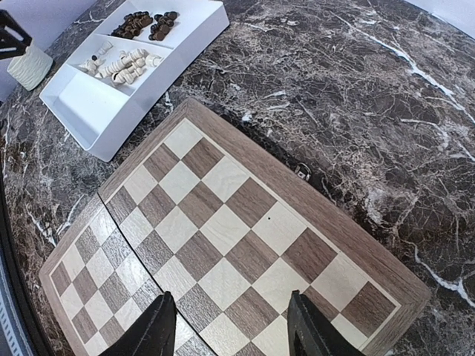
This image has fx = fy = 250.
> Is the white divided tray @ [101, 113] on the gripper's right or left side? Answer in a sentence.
Measured against the claw, the white divided tray @ [101, 113] lies left.
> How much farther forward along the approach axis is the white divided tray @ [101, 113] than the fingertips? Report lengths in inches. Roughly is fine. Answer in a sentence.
Measured along the approach axis, the fingertips are short of the white divided tray @ [101, 113] by 11 inches.
